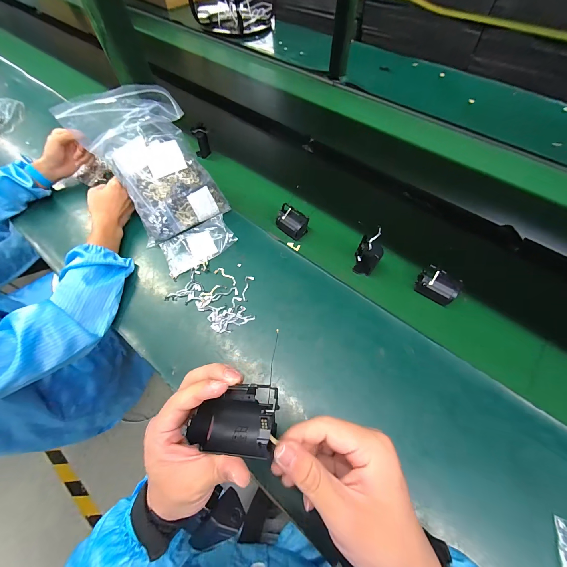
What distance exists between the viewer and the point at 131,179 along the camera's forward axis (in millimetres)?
494

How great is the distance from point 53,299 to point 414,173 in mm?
855

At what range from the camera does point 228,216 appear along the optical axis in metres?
0.589

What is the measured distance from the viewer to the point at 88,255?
46.7 cm

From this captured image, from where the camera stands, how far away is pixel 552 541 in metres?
0.323

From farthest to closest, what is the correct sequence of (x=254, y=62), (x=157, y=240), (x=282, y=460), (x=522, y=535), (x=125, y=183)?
(x=254, y=62)
(x=157, y=240)
(x=125, y=183)
(x=522, y=535)
(x=282, y=460)

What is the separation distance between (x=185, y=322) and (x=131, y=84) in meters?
0.404

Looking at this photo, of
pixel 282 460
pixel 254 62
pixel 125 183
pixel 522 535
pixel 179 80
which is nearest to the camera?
pixel 282 460

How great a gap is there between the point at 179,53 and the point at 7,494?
78.73 inches

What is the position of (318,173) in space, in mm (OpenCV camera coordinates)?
(94, -294, 693)

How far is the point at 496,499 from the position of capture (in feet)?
1.159

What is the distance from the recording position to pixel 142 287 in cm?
51.7

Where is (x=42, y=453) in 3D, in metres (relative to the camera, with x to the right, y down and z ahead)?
(-0.871, 0.615, 0.941)

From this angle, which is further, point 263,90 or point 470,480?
point 263,90

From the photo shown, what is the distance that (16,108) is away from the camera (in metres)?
0.799

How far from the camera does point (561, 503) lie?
13.75 inches

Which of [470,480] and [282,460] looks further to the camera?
[470,480]

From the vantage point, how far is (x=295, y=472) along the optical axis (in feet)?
0.623

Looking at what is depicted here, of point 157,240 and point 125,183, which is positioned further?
point 157,240

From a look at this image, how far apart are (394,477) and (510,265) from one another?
1.966ft

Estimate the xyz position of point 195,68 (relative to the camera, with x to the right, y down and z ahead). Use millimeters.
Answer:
(-462, -1130, 1372)

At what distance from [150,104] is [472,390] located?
2.244ft

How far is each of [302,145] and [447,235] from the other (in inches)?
17.32
